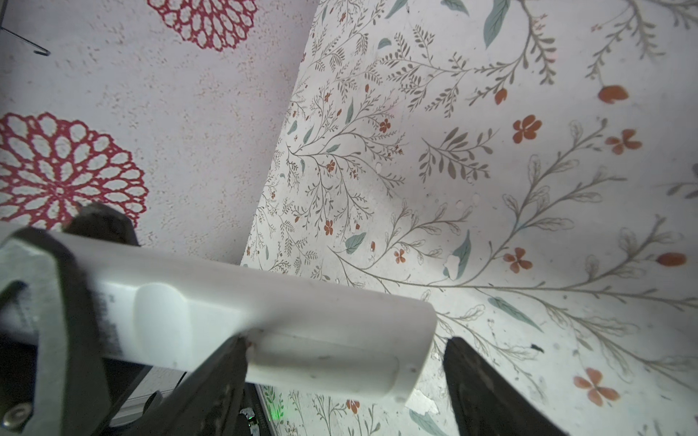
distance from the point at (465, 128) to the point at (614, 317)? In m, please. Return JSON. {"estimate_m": 0.135}
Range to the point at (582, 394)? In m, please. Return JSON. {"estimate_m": 0.121}
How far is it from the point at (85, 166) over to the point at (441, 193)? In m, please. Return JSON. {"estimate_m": 0.521}
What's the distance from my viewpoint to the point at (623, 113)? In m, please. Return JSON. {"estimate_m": 0.127}
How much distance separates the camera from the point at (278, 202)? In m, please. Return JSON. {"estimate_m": 0.414}
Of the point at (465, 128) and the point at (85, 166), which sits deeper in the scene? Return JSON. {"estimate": "point at (85, 166)"}
